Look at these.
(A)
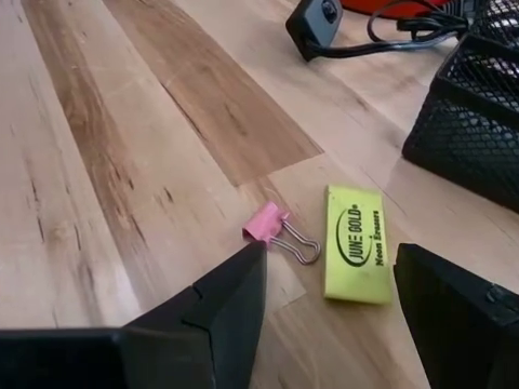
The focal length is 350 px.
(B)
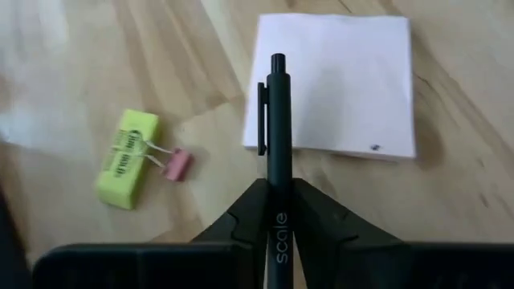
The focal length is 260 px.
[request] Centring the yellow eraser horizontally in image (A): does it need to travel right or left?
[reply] Left.
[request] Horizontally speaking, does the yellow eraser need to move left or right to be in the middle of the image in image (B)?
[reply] Right.
